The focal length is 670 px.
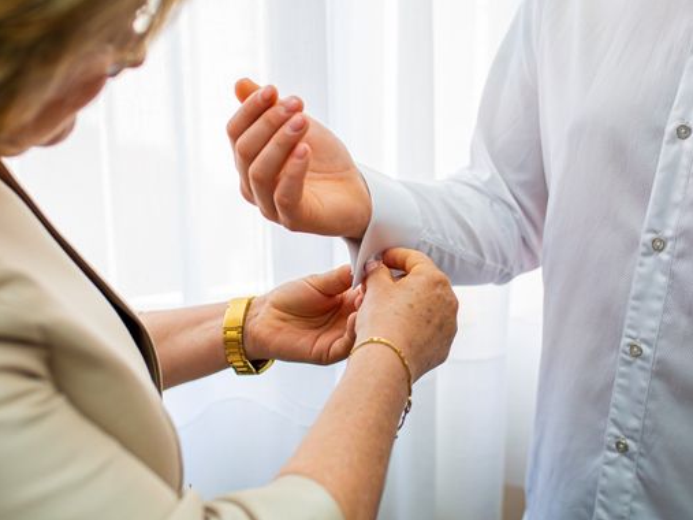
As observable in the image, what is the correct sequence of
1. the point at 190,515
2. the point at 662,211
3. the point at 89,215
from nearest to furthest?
the point at 190,515 < the point at 662,211 < the point at 89,215

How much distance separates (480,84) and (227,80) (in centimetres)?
51

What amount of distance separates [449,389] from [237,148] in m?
0.84

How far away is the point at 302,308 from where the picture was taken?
945mm

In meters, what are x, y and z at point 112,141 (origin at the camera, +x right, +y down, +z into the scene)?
(-0.42, -0.21, 1.19)

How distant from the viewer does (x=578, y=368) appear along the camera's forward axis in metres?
0.84

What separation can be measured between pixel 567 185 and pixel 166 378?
58 cm

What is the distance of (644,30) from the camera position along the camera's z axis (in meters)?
0.79

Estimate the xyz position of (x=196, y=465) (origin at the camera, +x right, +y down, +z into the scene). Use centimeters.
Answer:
(-31, 42, 134)

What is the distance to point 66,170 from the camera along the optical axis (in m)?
1.17

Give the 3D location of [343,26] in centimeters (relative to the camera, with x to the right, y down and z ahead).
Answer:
(-1, -44, 128)

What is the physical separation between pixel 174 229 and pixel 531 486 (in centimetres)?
76

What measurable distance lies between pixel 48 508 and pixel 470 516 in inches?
49.5

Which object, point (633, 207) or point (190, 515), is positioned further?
point (633, 207)

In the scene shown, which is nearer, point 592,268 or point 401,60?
point 592,268

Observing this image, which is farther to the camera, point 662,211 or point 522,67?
point 522,67

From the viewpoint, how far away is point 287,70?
1.25 meters

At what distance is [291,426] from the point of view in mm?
1359

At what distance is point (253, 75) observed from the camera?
4.13ft

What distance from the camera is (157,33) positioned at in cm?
51

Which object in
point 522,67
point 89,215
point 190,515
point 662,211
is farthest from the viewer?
point 89,215

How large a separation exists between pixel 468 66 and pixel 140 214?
2.29ft

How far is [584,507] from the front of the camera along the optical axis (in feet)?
2.75
